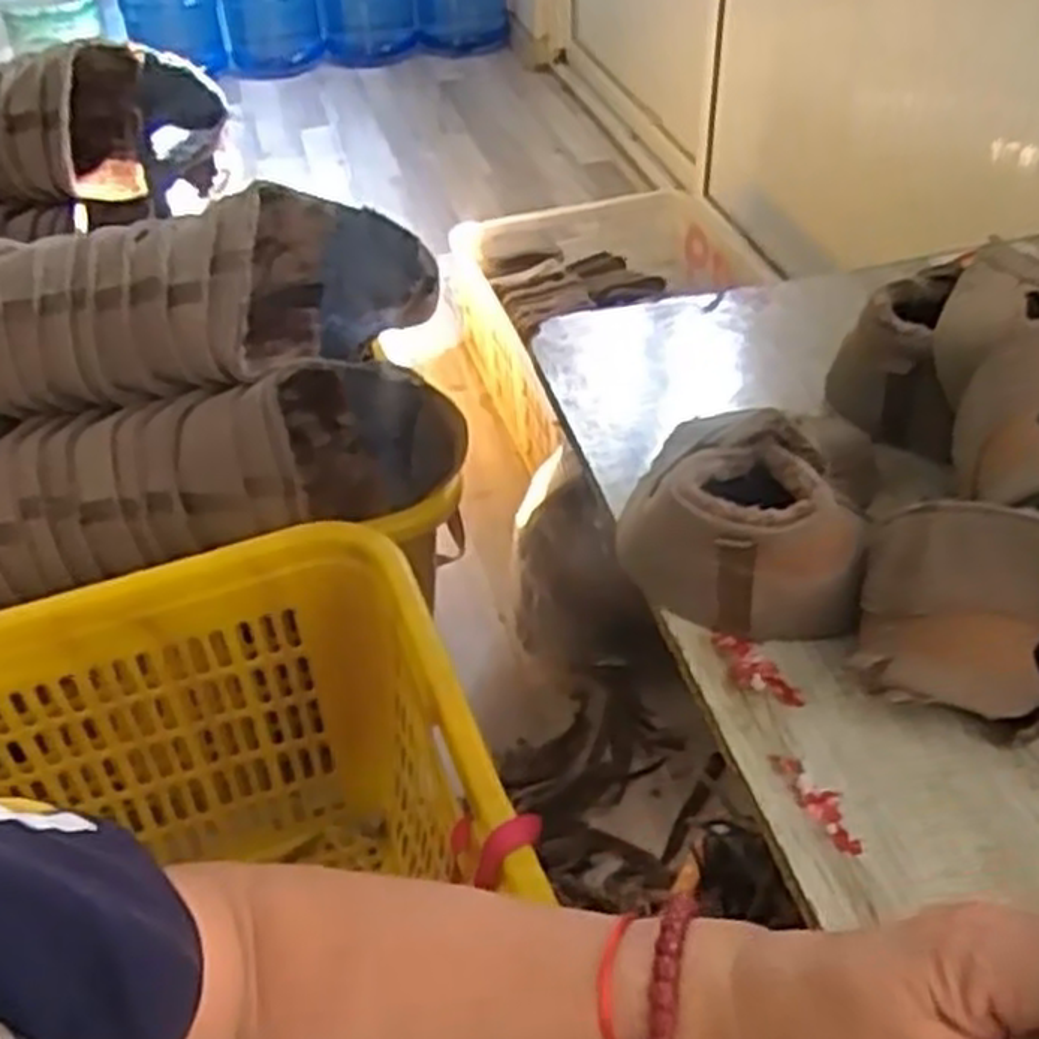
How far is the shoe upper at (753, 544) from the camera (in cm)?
65.0
